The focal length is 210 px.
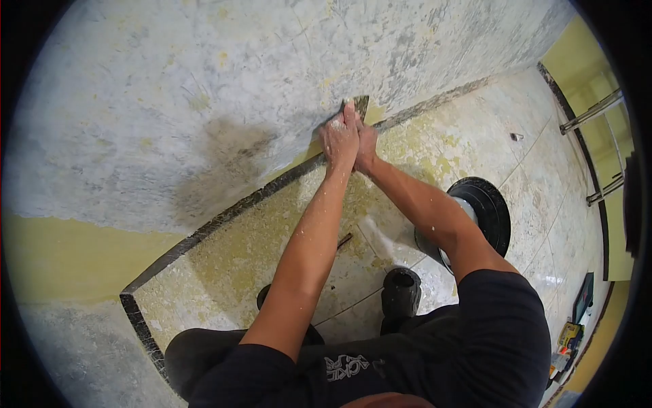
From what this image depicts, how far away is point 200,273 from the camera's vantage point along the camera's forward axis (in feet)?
2.04

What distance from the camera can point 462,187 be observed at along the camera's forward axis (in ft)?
1.47

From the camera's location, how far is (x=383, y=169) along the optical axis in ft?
1.25

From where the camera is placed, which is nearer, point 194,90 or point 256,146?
point 194,90

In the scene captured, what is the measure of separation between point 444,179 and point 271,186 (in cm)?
56.2

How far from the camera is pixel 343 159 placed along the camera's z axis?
372mm

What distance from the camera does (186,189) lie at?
0.34 meters

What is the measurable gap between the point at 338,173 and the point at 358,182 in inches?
10.89

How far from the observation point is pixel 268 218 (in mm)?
634

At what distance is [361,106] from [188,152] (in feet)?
1.11

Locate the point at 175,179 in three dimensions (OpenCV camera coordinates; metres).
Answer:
(-0.256, -0.044, 0.297)

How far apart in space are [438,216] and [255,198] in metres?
0.48

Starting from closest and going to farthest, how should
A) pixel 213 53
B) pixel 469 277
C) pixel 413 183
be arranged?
pixel 213 53, pixel 469 277, pixel 413 183

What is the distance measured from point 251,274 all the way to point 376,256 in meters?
0.40

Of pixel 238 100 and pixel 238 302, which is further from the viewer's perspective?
pixel 238 302

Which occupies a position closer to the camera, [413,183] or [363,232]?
[413,183]

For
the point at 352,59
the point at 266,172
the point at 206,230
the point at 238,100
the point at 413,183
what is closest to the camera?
the point at 238,100

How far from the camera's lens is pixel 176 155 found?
0.25 meters

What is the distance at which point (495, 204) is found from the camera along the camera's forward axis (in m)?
0.39

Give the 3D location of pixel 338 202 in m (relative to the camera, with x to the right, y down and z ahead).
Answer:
(0.030, -0.004, 0.361)

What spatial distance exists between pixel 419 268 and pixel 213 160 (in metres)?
0.62

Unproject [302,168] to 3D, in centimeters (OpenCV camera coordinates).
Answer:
(-5.5, -10.3, 58.5)

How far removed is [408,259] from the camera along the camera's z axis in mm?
590
